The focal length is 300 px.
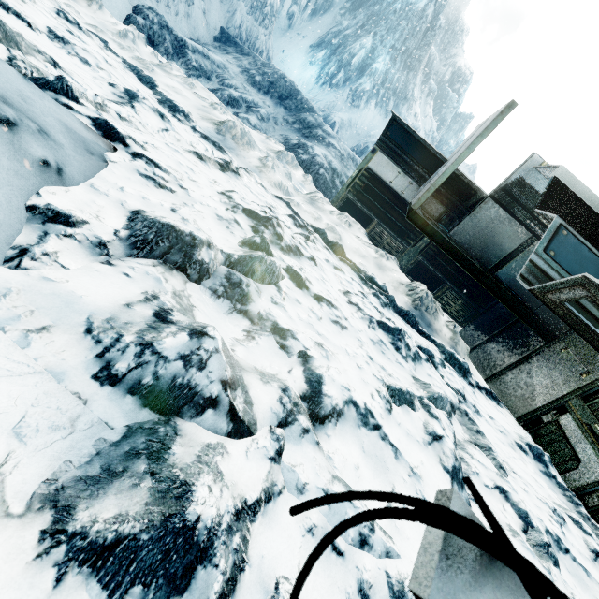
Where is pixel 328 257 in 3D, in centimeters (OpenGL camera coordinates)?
(60, 84, -605)

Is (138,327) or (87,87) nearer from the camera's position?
(138,327)

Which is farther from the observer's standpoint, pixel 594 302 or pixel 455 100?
pixel 455 100

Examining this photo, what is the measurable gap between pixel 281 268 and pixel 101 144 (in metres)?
1.95

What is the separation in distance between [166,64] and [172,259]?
489 inches

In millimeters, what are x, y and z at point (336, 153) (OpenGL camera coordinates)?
(2077, 8177, -16828)

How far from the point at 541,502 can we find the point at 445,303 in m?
9.11

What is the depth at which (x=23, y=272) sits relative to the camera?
53.4 inches

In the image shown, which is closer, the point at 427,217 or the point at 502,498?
the point at 502,498

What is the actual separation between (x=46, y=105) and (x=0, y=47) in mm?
1346

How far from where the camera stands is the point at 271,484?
1.27 m

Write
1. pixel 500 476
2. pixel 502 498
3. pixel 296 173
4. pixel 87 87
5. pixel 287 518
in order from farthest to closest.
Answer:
1. pixel 296 173
2. pixel 87 87
3. pixel 500 476
4. pixel 502 498
5. pixel 287 518

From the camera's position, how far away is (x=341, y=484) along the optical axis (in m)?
1.50

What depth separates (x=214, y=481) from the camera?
1.04 meters

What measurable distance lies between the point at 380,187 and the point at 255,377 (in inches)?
419

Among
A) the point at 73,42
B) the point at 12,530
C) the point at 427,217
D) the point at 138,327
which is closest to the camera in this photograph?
the point at 12,530

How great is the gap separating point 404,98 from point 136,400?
4068 cm

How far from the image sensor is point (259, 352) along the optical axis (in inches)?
81.4

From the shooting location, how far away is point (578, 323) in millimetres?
3482

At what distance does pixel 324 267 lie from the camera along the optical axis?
502 cm

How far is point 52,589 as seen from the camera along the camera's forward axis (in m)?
0.72

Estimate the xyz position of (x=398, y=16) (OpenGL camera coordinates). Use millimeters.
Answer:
(9690, 27783, -29391)

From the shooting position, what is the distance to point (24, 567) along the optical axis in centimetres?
73
